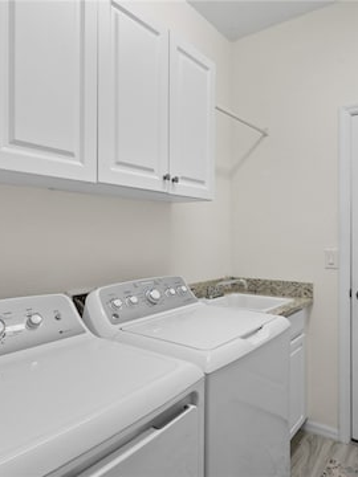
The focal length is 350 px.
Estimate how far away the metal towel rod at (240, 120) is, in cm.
243.5
